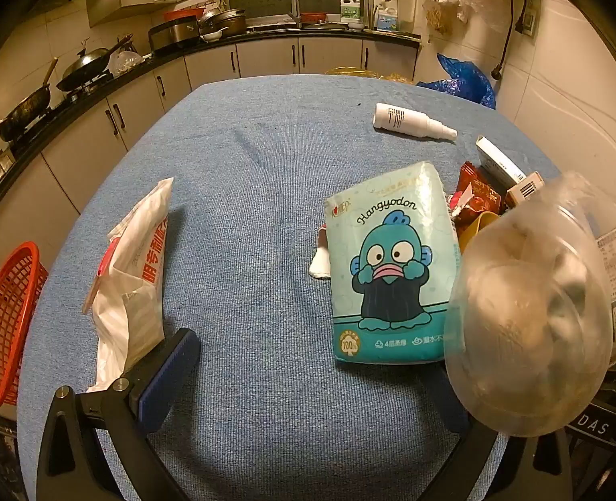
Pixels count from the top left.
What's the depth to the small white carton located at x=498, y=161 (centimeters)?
16 cm from the camera.
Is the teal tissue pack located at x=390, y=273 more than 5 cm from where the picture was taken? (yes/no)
Yes.
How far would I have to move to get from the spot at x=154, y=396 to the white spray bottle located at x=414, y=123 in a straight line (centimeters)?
29 cm
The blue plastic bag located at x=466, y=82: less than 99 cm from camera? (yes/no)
Yes.
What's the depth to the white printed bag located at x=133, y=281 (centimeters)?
It's about 9 cm away.
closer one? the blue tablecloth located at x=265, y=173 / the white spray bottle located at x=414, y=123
The blue tablecloth, by the look of it.
